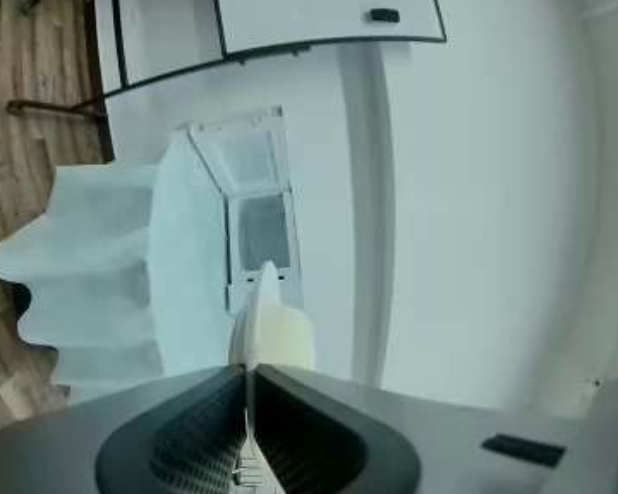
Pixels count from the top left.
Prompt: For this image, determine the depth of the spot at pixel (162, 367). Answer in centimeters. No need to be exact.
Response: About 37 cm from the camera.

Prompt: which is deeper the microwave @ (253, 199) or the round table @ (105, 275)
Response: The microwave, I'd say.

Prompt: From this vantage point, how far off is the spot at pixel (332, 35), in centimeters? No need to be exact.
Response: Estimated at 84 cm.

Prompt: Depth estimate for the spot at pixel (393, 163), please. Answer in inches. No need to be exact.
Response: The camera is 46 in from the spot at pixel (393, 163).

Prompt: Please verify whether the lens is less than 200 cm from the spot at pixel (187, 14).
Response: yep

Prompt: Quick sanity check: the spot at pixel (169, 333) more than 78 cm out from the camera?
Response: nope

